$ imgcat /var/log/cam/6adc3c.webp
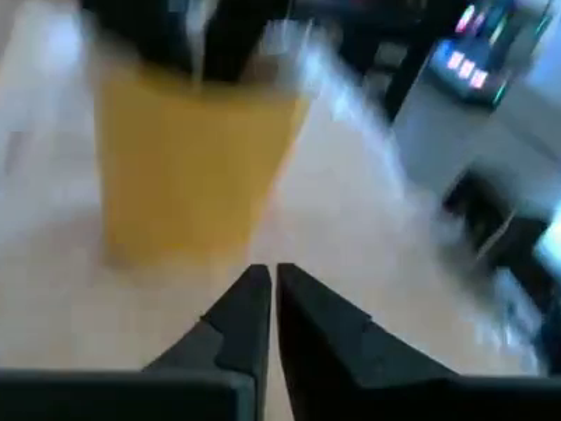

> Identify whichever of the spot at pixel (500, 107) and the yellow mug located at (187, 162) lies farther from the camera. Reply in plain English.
My answer is the spot at pixel (500, 107).
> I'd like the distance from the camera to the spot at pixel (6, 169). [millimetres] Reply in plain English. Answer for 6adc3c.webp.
I'd estimate 243 mm.
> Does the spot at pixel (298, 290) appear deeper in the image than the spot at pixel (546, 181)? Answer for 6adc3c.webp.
no
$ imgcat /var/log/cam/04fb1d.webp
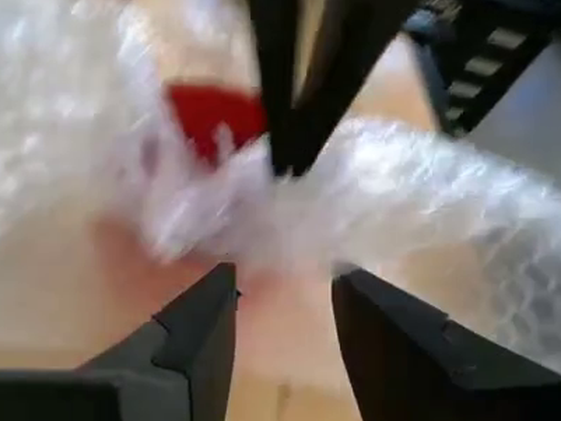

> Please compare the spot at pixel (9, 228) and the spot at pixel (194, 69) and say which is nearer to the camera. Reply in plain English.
The closer one is the spot at pixel (9, 228).
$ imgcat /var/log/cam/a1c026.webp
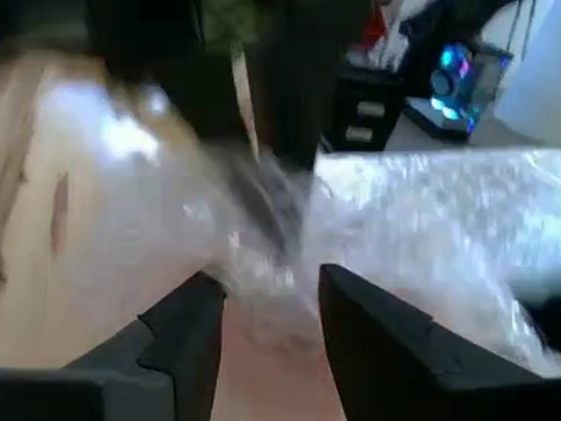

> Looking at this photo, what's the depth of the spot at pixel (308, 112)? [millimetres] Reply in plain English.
139 mm.
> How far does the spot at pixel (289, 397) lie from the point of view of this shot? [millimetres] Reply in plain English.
That's 237 mm.
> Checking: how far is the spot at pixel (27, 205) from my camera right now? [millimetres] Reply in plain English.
It's 307 mm away.
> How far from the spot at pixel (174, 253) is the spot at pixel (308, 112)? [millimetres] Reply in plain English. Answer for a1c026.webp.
Close to 196 mm.
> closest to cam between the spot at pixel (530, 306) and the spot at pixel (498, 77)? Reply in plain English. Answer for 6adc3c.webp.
the spot at pixel (530, 306)
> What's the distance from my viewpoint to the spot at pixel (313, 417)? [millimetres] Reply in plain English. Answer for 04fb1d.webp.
It's 225 mm away.
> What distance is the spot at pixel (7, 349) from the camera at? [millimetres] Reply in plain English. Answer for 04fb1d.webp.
The spot at pixel (7, 349) sits about 197 mm away.
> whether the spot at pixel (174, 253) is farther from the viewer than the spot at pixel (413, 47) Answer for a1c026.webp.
no
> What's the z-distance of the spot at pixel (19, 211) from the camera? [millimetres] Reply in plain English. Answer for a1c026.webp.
Maybe 299 mm.
